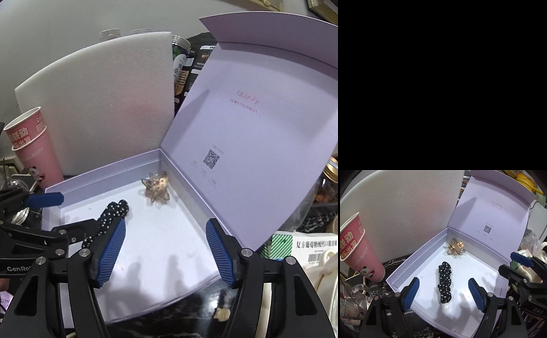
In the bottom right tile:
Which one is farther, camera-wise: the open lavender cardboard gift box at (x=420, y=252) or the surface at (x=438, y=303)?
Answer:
The open lavender cardboard gift box at (x=420, y=252)
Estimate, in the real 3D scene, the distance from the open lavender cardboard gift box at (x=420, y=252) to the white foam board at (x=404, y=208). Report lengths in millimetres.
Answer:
108 millimetres
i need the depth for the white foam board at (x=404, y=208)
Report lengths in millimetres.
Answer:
128 millimetres
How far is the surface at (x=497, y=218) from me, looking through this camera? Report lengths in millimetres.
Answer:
161 millimetres
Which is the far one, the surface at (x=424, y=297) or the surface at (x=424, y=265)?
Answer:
The surface at (x=424, y=265)
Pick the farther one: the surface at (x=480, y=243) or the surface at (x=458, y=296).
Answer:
The surface at (x=480, y=243)
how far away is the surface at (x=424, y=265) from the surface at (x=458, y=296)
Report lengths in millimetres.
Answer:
119 millimetres
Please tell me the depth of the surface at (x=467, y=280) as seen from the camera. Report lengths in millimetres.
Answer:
194 millimetres
